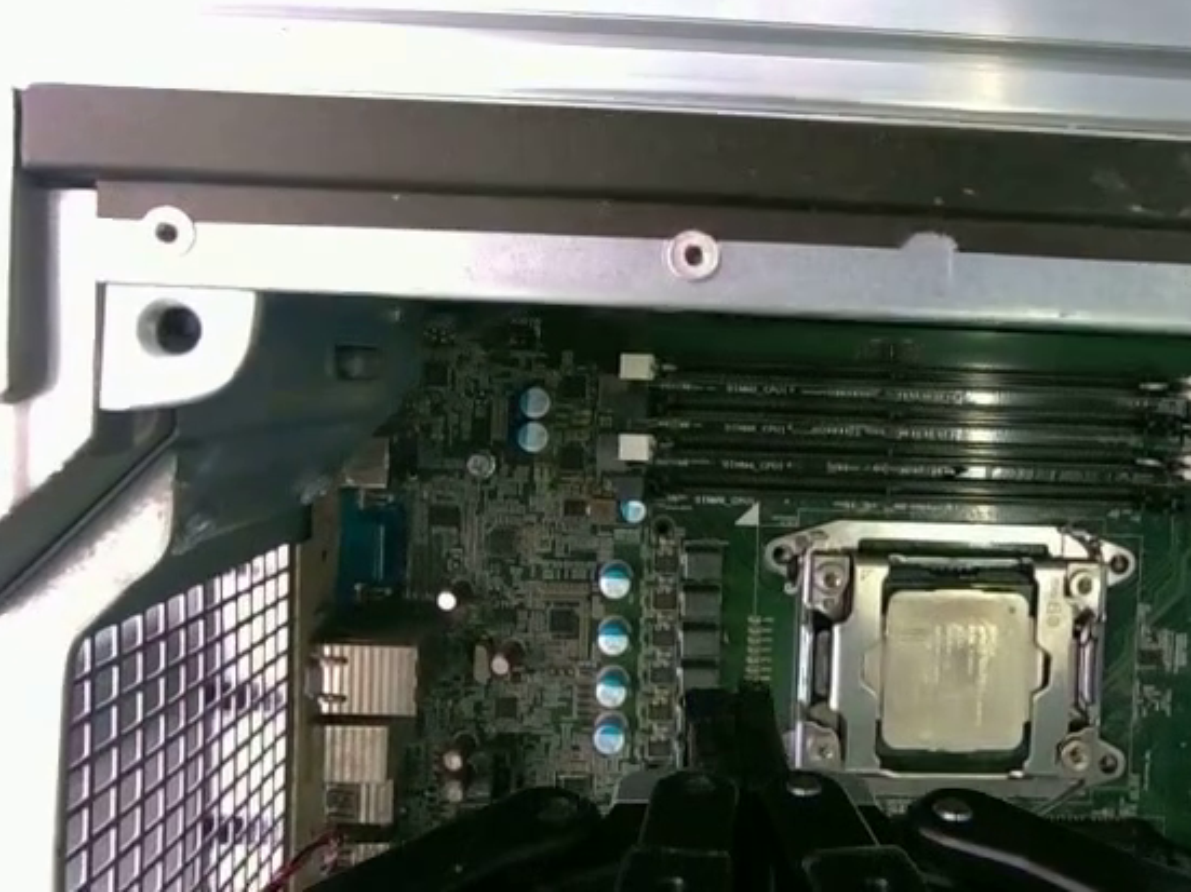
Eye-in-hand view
Input: So if the processor chip at <958, 653> were to go to where the motherboard at <1045, 569> is, what's that move in the camera's left/right, up/down and forward/back?
Output: Right 2.4 cm, up 2.2 cm, forward 0.2 cm
Input: Based on the photo, is the processor chip too wide to grip with fingers that open to 10 cm? Return a boolean.
Output: False
